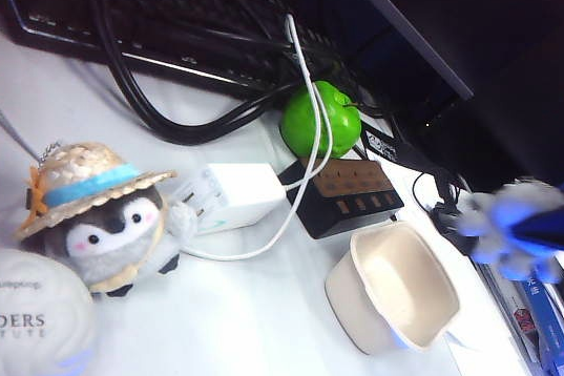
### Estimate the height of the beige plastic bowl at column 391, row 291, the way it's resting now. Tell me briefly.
It stands 5 cm high.

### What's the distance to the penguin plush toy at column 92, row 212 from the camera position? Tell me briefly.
20 cm or so.

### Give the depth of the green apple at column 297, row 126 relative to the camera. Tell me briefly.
The depth is 47 cm.

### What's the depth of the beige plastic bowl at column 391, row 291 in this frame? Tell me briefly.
Estimated at 50 cm.

